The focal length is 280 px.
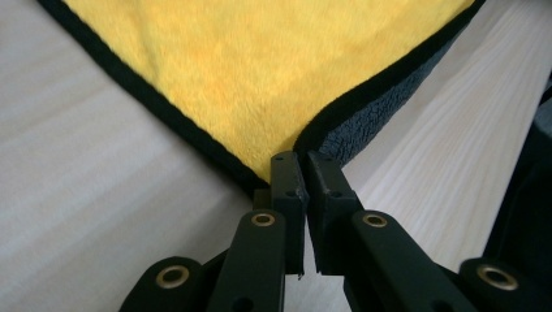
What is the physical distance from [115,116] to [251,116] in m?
0.065

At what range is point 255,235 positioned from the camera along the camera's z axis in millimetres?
64

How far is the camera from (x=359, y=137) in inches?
5.46

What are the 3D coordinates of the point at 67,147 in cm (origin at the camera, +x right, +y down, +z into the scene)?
(-8.9, -0.3, 12.0)

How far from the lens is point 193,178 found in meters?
0.126

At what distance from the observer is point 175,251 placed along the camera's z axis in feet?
0.361

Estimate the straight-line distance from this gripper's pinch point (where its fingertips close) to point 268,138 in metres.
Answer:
0.035

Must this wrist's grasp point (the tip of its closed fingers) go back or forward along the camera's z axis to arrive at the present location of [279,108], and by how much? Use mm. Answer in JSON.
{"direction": "forward", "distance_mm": 42}

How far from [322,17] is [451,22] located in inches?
4.56

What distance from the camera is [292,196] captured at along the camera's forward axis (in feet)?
0.258

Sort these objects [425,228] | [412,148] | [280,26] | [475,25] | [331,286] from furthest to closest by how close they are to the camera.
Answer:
[475,25] > [280,26] > [412,148] > [425,228] > [331,286]

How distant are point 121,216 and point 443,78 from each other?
8.48 inches

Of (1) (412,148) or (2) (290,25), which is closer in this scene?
(1) (412,148)

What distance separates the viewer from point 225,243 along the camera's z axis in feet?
0.380

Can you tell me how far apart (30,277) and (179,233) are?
50 mm

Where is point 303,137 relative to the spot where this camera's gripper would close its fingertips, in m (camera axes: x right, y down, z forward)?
(0.003, -0.015, 0.022)

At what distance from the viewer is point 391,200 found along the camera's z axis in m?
0.142

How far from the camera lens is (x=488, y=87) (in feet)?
0.675

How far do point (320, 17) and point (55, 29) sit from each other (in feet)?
0.529

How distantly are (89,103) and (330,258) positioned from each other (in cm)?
12.7

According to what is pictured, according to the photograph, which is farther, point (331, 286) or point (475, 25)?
point (475, 25)

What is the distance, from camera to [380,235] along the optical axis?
63mm

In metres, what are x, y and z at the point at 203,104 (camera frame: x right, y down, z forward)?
(-0.037, -0.026, 0.145)

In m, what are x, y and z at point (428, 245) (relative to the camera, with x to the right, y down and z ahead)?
(0.074, 0.043, 0.135)

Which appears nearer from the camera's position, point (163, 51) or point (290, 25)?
point (163, 51)

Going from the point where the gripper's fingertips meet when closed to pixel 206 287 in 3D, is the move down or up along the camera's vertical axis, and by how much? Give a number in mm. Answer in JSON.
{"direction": "down", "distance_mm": 21}

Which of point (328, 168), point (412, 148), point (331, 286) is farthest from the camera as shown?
point (412, 148)
